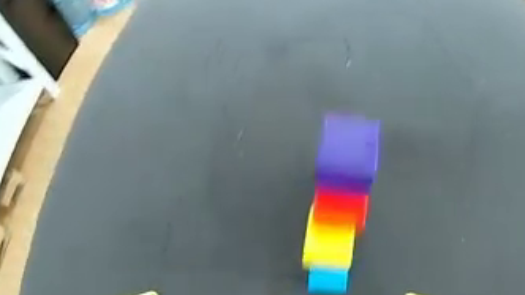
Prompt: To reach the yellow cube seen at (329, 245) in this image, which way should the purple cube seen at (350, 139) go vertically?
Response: down

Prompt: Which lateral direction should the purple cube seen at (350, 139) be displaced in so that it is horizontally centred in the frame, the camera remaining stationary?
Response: left

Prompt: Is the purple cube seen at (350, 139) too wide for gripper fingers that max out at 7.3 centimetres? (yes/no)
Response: No

